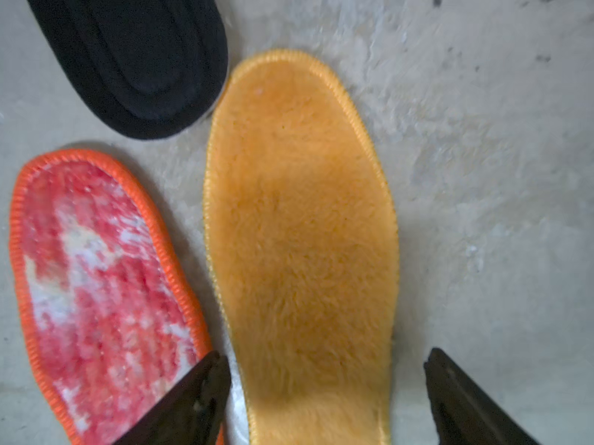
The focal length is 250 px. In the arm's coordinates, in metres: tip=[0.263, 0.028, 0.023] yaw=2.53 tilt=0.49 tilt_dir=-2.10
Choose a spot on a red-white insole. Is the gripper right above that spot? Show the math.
Red-white insole: at (99, 277)
Going straight down, the gripper lands at: (325, 353)
Error right in the picture ≈ -0.096 m
Error up in the picture ≈ 0.028 m
Picture right, in the arm's axes = (cos(yaw), sin(yaw)) = (cos(2.53), sin(2.53)) = (-0.819, 0.574)
Picture up, in the arm's axes = (-sin(yaw), cos(yaw)) = (-0.574, -0.819)
Move = error right * picture right + error up * picture up = -0.096 * (-0.819, 0.574) + 0.028 * (-0.574, -0.819) = (0.063, -0.078) m
Target = tip + move = (0.263, 0.028) + (0.063, -0.078) = (0.326, -0.050) m
Length of the move = sqrt(0.063^2 + (-0.078)^2) = 0.100 m
Lined up (within 0.02 m)? 0.100 >= 0.02, so no
